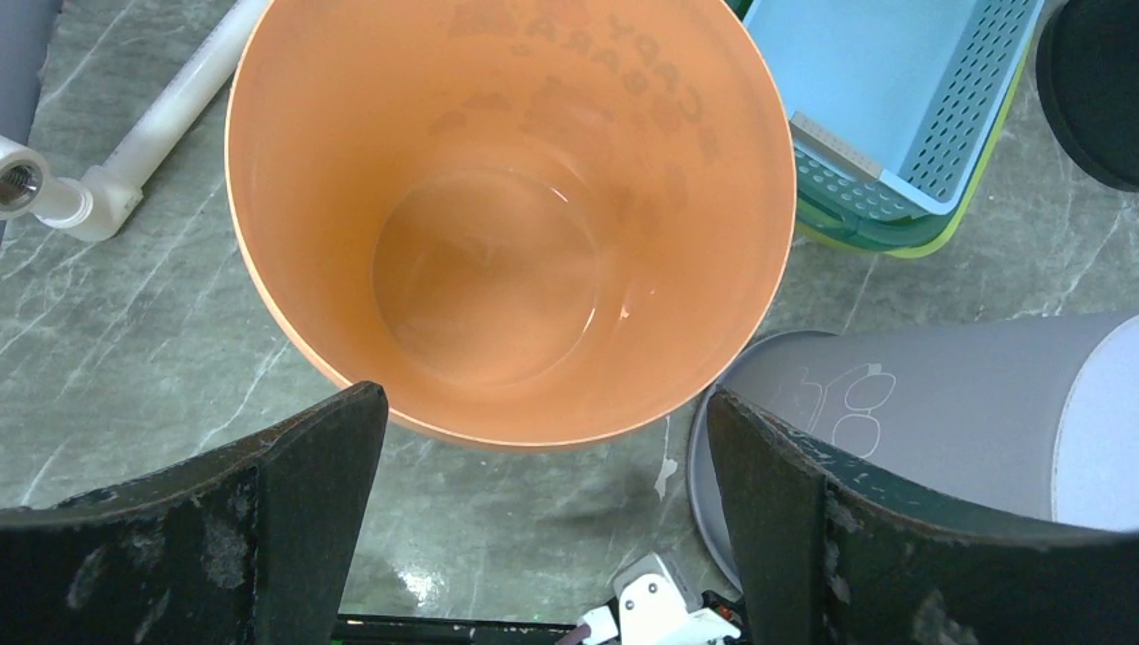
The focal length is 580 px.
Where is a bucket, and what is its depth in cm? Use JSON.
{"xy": [512, 161], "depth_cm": 45.5}
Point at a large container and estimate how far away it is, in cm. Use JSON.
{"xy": [895, 70], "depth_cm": 53.0}
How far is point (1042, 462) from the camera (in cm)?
24.4
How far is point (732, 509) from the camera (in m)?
0.126
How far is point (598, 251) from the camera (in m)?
0.463
